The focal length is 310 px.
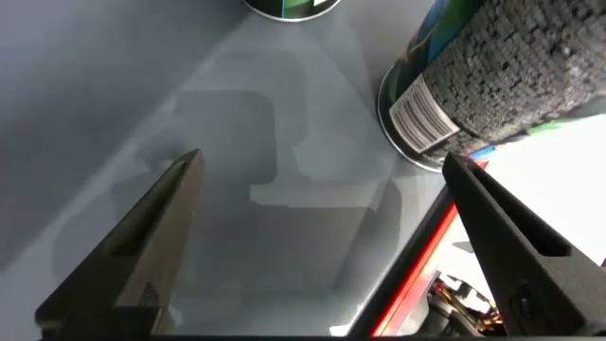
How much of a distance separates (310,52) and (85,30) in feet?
0.404

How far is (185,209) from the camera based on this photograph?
0.351 ft

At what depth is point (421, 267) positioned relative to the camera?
144 mm

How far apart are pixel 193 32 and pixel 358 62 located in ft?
0.303

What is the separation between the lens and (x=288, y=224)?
5.82 inches

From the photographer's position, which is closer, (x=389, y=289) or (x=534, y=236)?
(x=534, y=236)

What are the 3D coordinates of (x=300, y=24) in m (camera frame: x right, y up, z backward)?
(-0.001, 0.085, -0.172)

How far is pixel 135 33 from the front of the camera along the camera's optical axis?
0.167 m

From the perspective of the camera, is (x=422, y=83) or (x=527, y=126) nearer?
(x=527, y=126)

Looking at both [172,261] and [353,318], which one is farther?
[353,318]

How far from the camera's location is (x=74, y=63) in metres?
0.162

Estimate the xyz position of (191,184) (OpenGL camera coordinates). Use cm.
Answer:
(-4.1, -0.3, -11.3)

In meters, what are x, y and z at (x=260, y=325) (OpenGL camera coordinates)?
(-0.018, -0.067, -0.137)

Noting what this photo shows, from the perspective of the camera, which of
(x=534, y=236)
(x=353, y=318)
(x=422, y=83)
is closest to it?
(x=534, y=236)

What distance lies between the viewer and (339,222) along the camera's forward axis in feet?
0.488

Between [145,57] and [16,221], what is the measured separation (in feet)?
0.331

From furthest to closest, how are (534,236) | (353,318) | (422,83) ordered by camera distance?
(353,318), (422,83), (534,236)

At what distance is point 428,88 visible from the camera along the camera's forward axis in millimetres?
110

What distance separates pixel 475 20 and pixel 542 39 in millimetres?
20

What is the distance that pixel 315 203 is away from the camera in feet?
0.494

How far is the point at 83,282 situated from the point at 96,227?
0.291 ft

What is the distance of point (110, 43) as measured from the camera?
0.165 meters
